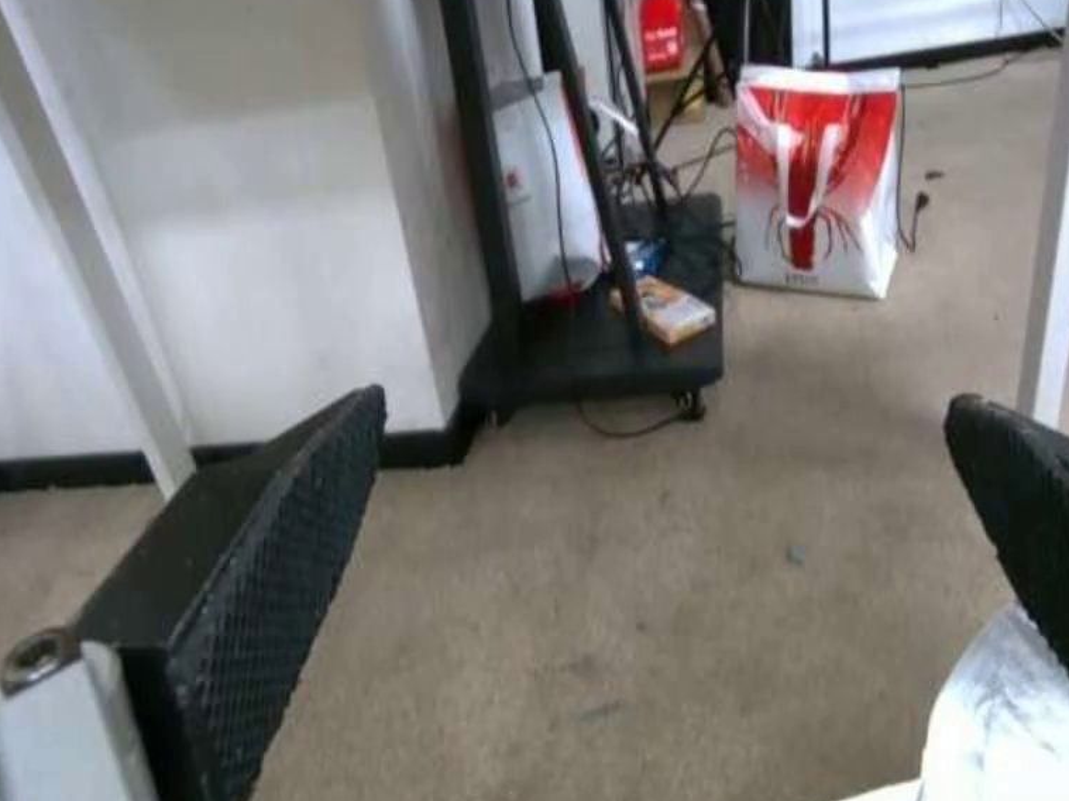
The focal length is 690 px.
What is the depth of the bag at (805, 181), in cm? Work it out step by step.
Actual span: about 27.6 cm
Edge pixels: (738, 181), (896, 183)
Span in pixels = sqrt((896 - 738)^2 + (183 - 181)^2) = 158 px
Depth = focal length * actual span / span in pixels = 690 * 27.6 / 158 = 120.5 cm
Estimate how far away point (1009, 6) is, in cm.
250.1
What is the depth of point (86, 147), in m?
0.936
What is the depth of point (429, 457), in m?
1.045
